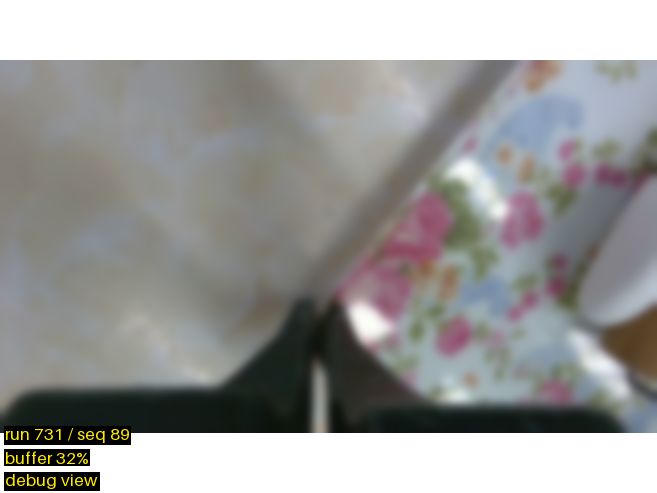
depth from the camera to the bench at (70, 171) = 12.6 cm
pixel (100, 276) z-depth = 13.5 cm
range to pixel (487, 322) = 16.5 cm
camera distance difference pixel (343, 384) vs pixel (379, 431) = 4.5 cm
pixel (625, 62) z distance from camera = 15.1 cm
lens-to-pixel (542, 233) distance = 16.0 cm
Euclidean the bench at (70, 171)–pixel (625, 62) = 18.7 cm
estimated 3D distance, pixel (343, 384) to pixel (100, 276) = 9.7 cm
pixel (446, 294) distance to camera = 15.9 cm
